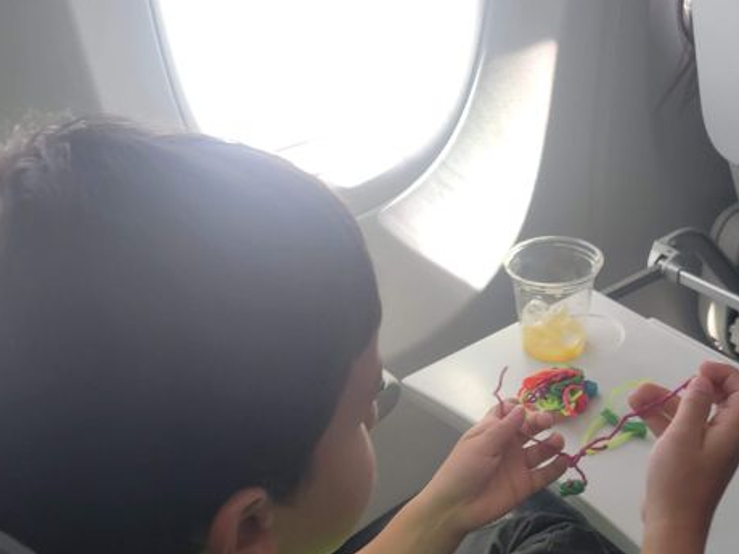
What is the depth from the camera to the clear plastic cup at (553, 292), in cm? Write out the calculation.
Edge pixels: (553, 235), (553, 365)
Physical size parallel to the image plane ~ 14.6 cm
Size in the image = 365 - 235 = 130 px
Focal length ~ 990 px
Depth = focal length * physical size / size in the image = 990 * 14.6 / 130 = 111.2 cm
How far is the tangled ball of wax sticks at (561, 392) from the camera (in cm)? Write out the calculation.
Edge pixels: (516, 392), (596, 392)
Physical size parallel to the image plane ~ 8.2 cm
Size in the image = 596 - 516 = 80 px
Depth = focal length * physical size / size in the image = 990 * 8.2 / 80 = 101.5 cm
